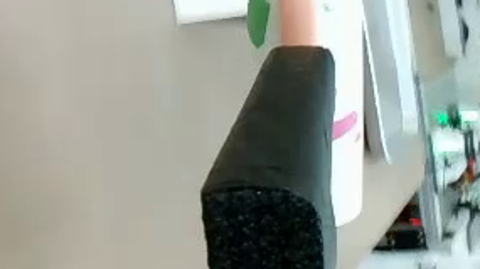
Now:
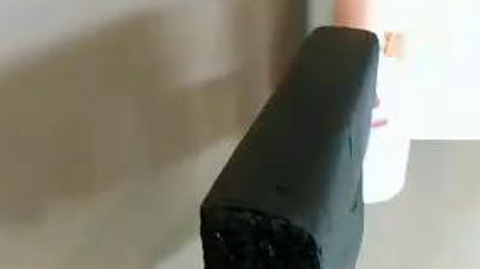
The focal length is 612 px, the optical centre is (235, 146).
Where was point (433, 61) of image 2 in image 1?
out of view
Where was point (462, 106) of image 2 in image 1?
out of view
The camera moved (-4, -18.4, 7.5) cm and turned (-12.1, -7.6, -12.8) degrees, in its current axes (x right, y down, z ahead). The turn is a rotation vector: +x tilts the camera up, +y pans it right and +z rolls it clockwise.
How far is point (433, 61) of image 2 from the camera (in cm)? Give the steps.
Same point in image 1: out of view, so can't triangulate
Estimated depth: about 32.8 cm
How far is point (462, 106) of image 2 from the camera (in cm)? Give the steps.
Same point in image 1: out of view, so can't triangulate
Estimated depth: about 33.8 cm
